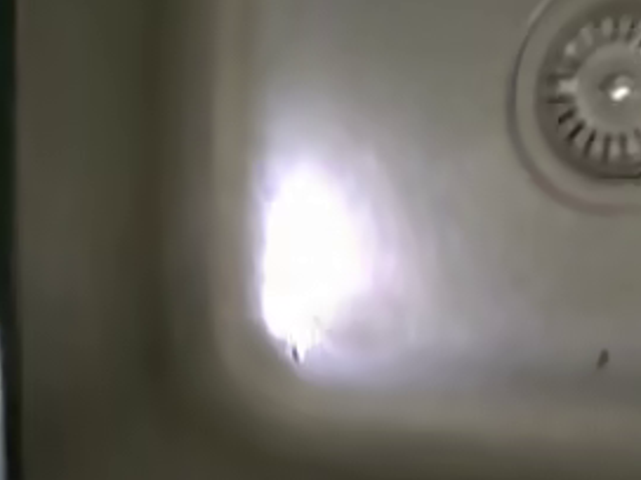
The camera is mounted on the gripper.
<question>How far into the scene is pixel column 514, row 307, counting from the camera?</question>
<answer>About 207 millimetres</answer>
<question>Depth reading at pixel column 470, row 175?</question>
<answer>About 201 millimetres</answer>
<question>Pixel column 635, row 389 to pixel column 519, row 194, how far?</question>
<answer>About 64 millimetres</answer>
